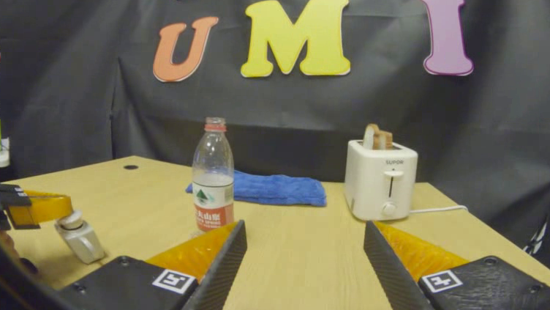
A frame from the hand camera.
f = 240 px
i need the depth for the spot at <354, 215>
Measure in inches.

Somewhere near 18.5 in.

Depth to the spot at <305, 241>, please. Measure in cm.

The depth is 39.4 cm.

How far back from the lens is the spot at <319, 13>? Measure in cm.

Maybe 60.2 cm.

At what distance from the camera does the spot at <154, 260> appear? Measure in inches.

3.7 in from the camera.

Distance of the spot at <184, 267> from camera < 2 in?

No

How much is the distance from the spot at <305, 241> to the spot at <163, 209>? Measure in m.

My estimate is 0.311 m.

